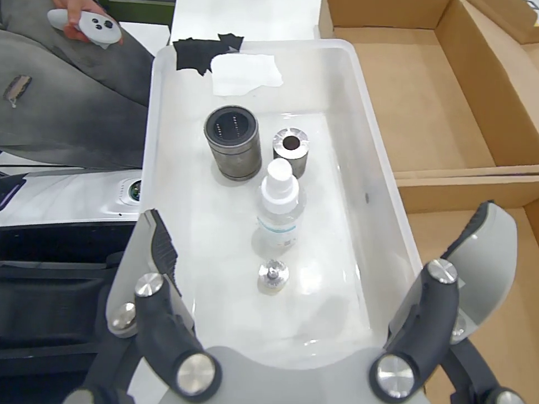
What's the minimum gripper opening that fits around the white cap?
2.8 centimetres

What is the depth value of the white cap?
18.8 centimetres

